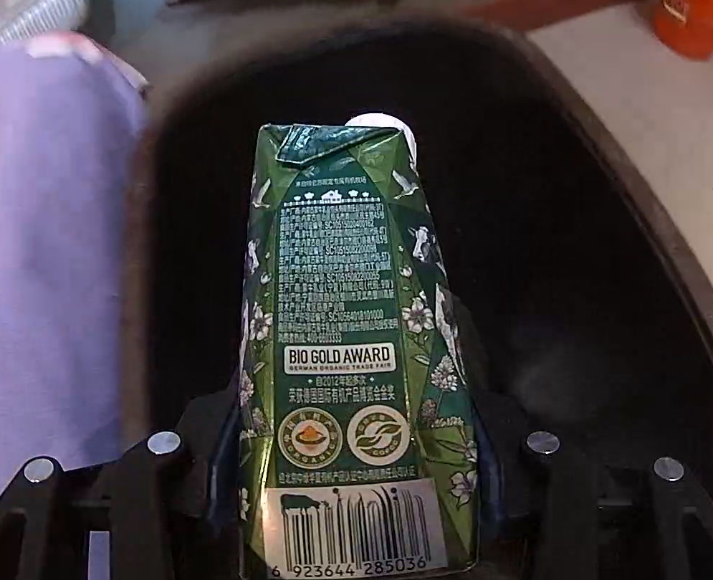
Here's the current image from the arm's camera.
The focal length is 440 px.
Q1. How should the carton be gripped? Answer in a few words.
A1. Gently by its sides, without crushing

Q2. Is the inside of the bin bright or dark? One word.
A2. Dark

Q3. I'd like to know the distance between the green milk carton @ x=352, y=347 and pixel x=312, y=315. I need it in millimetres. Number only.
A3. 12

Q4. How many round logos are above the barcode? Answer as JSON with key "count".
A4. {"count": 2}

